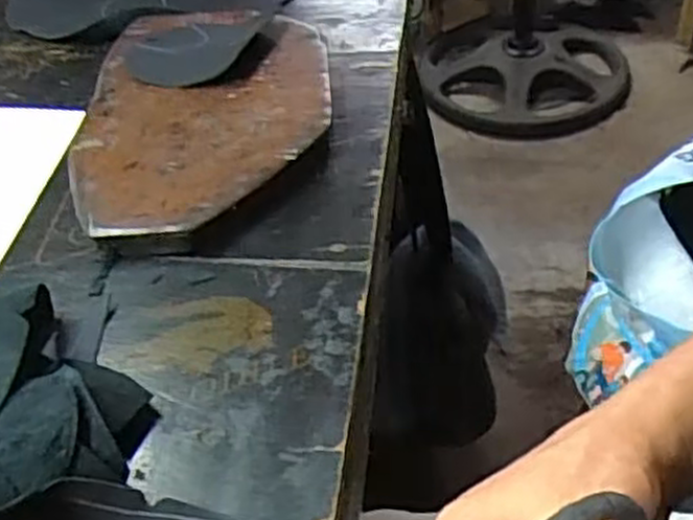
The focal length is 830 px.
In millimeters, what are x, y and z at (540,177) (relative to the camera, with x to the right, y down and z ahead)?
(390, -166, 1683)

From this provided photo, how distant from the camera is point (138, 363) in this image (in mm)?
441

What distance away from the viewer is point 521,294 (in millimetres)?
1455

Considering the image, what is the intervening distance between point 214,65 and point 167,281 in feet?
0.650

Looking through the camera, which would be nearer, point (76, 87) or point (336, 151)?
point (336, 151)

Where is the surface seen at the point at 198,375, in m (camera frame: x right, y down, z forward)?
(-0.078, 0.060, 0.436)

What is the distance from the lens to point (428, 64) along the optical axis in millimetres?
1944

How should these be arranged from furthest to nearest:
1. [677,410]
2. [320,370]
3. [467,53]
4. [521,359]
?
[467,53], [521,359], [320,370], [677,410]

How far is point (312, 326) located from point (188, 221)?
0.346 feet

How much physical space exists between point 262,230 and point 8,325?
0.158 meters

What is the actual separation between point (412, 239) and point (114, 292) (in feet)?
1.999

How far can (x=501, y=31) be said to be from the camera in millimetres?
1981

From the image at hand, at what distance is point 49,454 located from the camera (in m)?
0.351

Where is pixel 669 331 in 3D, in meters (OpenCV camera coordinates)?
(0.213, 0.047, 0.554)

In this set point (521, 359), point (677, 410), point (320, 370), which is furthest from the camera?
point (521, 359)

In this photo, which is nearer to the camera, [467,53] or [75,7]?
[75,7]

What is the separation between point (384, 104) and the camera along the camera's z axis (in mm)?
606

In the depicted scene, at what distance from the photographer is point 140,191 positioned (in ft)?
1.718

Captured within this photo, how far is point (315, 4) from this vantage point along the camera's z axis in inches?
28.47

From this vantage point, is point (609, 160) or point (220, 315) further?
point (609, 160)

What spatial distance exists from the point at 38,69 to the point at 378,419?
60.6 cm

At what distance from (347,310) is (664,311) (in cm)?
22.8

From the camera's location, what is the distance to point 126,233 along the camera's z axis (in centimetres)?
49.8
